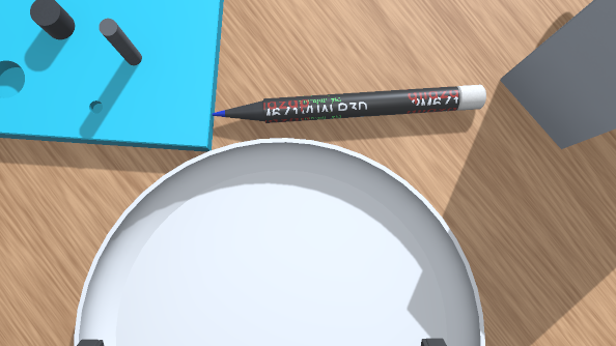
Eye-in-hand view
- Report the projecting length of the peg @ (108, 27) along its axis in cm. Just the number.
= 2.8
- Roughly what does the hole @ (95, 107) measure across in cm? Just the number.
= 0.6
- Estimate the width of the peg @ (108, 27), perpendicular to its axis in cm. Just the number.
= 0.7
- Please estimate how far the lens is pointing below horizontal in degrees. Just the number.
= 80
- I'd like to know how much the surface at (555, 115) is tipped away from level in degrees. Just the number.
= 90
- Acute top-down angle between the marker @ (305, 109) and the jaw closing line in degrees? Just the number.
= 4
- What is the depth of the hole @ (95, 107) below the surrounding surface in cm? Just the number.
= 0.4
